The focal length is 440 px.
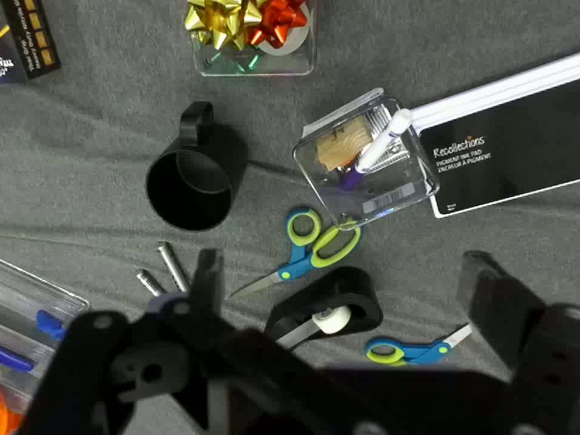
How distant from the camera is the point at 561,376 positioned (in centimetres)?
8.8

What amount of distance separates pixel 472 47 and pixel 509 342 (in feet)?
1.166

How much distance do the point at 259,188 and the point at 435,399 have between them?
430mm

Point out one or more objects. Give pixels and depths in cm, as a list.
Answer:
- tape dispenser (325, 308): 51.6 cm
- container (262, 71): 39.4 cm
- black mug (195, 186): 47.1 cm

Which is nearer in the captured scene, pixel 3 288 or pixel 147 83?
pixel 147 83

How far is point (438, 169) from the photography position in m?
0.461

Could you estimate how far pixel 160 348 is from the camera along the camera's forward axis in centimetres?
10.9

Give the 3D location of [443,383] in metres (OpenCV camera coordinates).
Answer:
(0.031, 0.034, 0.094)

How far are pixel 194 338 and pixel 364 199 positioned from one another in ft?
1.244

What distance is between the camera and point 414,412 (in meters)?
0.084

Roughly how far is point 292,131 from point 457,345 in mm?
360

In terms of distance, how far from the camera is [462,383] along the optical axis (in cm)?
9.4

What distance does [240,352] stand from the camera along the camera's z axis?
0.090 m

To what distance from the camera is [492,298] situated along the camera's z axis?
0.472 ft

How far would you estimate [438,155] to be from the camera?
0.453 metres

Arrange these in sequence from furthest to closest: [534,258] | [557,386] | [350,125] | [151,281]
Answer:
[151,281], [534,258], [350,125], [557,386]

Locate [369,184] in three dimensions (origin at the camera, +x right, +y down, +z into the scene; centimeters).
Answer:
(8.0, -3.3, 45.7)

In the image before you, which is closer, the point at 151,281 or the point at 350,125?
the point at 350,125
